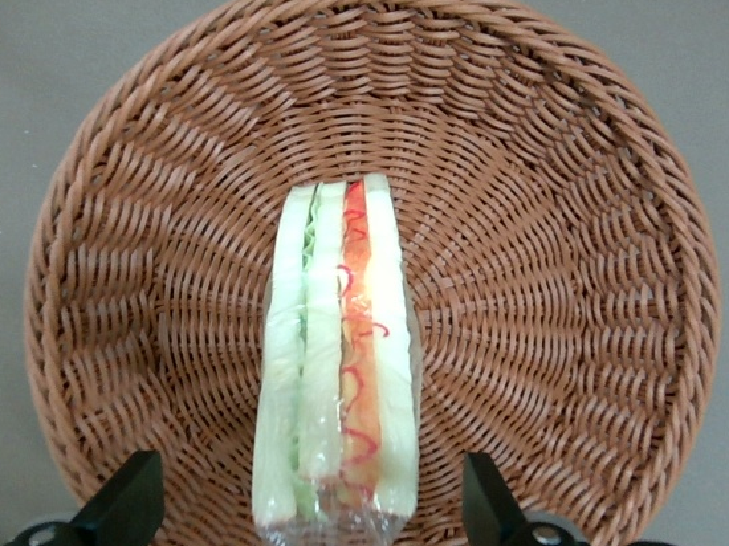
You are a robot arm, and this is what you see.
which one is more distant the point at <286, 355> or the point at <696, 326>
The point at <696, 326>.
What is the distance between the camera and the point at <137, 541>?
5.0 inches.
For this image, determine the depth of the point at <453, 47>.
9.1 inches.
